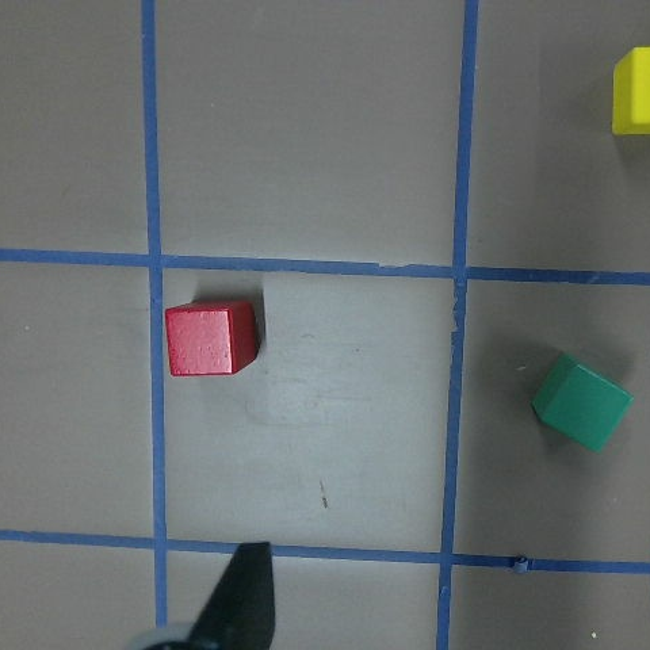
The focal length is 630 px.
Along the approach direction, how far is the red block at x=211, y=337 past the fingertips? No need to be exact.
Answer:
29 centimetres
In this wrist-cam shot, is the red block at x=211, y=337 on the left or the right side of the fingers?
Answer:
left
